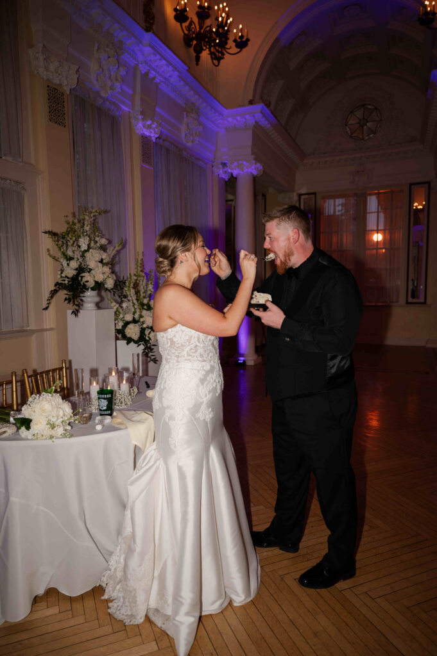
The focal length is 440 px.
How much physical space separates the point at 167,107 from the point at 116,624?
6.52 m

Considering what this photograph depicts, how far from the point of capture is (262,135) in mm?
8742

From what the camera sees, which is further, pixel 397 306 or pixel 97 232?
pixel 397 306

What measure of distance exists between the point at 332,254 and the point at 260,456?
873cm

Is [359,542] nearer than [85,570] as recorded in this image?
No

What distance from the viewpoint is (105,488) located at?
220 centimetres

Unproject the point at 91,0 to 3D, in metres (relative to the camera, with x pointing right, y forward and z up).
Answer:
(-1.32, 4.52, 3.40)

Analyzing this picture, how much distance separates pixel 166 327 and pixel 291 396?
73cm

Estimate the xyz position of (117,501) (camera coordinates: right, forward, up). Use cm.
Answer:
(-52, 225, -89)

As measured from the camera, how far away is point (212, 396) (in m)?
2.04

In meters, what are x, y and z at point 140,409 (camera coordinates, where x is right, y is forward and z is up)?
(-0.45, 2.51, -0.47)

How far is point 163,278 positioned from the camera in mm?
6887

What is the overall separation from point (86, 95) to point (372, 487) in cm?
492

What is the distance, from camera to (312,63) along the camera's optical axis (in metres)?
9.91

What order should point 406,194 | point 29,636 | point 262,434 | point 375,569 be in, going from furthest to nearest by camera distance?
point 406,194
point 262,434
point 375,569
point 29,636

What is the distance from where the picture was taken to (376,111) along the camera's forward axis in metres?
11.1

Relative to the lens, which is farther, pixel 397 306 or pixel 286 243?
pixel 397 306

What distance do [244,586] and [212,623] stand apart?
0.21m

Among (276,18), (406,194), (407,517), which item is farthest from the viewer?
(406,194)

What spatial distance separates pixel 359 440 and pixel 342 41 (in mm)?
8911

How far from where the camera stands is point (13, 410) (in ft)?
8.14

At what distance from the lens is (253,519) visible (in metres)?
2.96

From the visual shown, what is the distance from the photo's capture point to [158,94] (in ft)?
20.6
